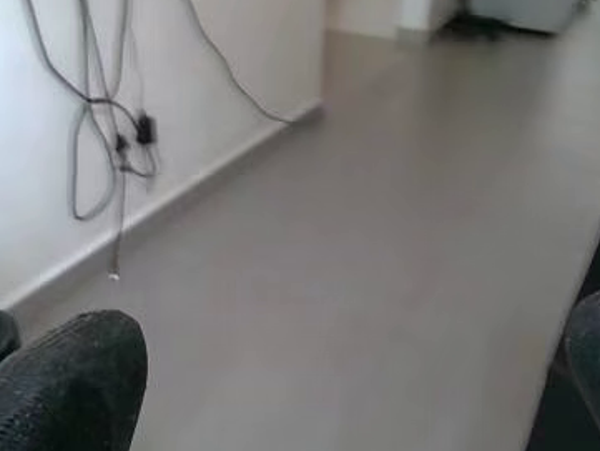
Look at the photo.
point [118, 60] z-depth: 1295 millimeters
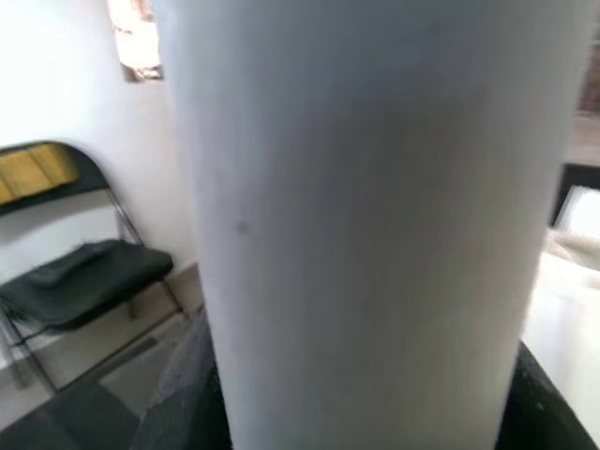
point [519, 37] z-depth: 41 millimeters
